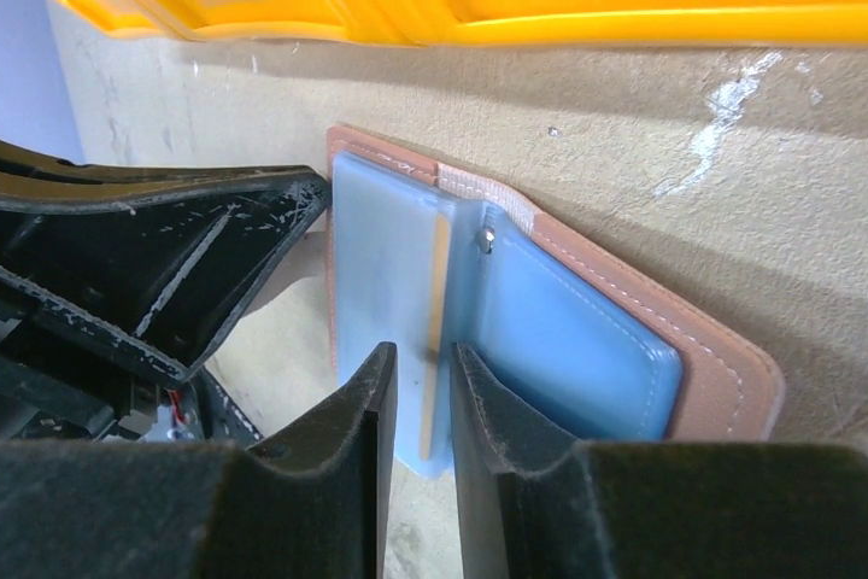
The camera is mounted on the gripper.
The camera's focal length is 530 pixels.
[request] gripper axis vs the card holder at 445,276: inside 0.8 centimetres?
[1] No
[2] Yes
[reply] 1
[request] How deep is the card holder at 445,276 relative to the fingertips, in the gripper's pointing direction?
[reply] 1.2 centimetres.
